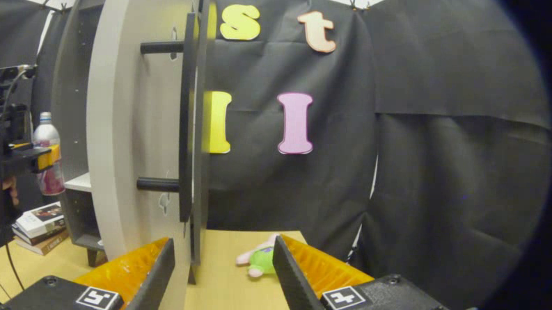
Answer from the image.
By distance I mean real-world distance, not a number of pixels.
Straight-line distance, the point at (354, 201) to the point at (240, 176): 20.5 inches.
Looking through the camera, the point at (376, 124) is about 35.9 inches away.
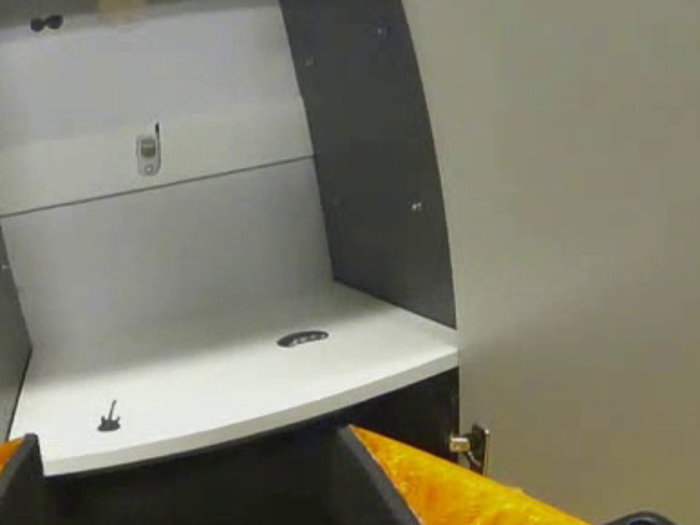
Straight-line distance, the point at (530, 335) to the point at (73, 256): 16.9 inches.
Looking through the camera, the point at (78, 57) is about 19.8 inches away.
